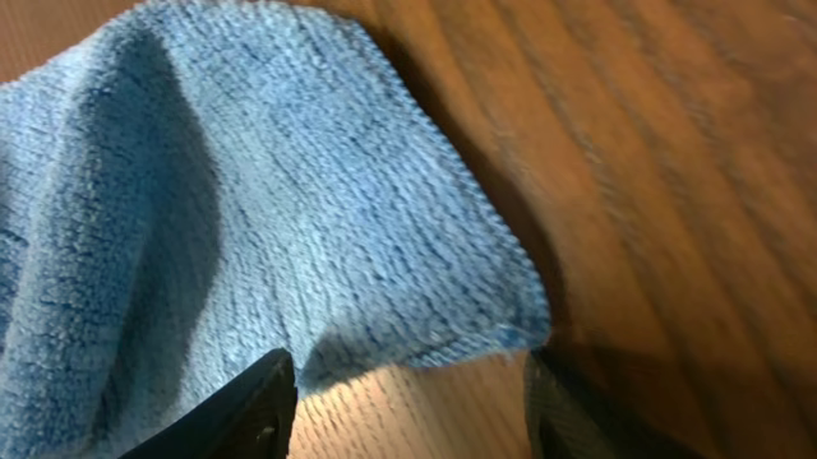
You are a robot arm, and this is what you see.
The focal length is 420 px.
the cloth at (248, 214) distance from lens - 0.131 m
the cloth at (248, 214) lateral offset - 0.050 m to the left
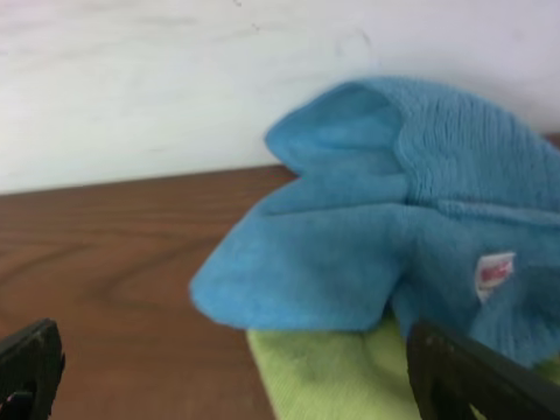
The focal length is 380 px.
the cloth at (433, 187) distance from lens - 0.238 m
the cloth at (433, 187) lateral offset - 0.128 m to the right
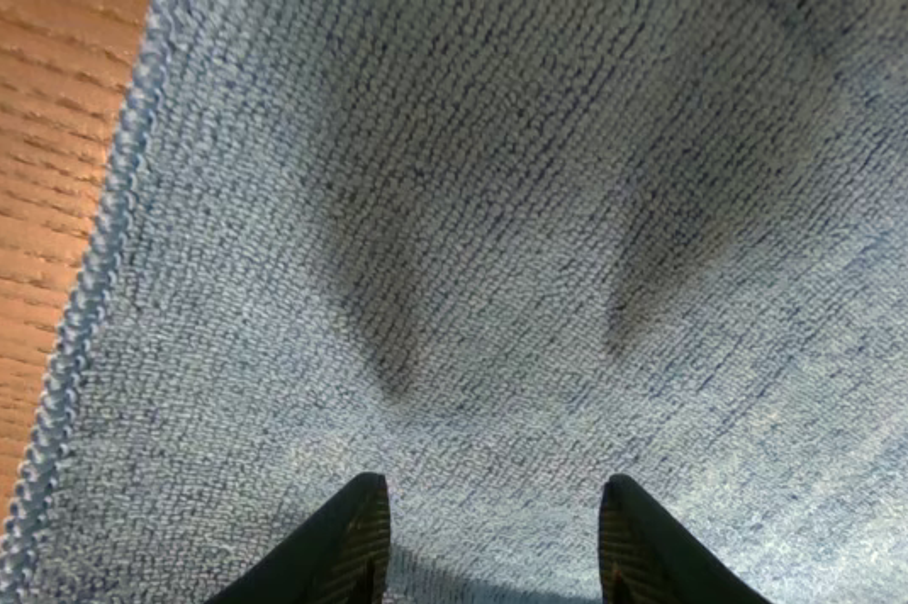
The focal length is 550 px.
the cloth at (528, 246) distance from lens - 0.100 m
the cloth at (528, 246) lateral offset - 0.008 m to the right
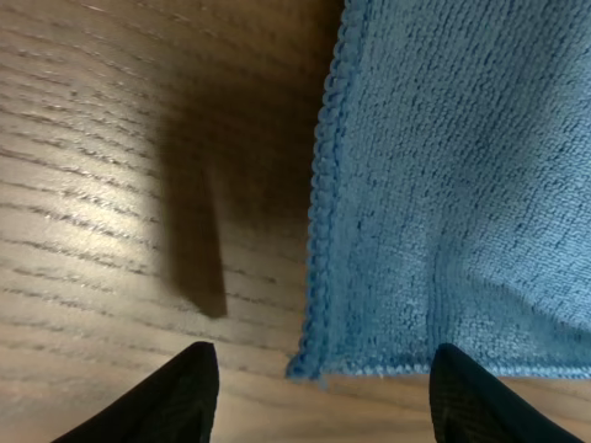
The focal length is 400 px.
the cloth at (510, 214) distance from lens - 0.107 m
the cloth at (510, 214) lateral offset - 0.052 m to the right
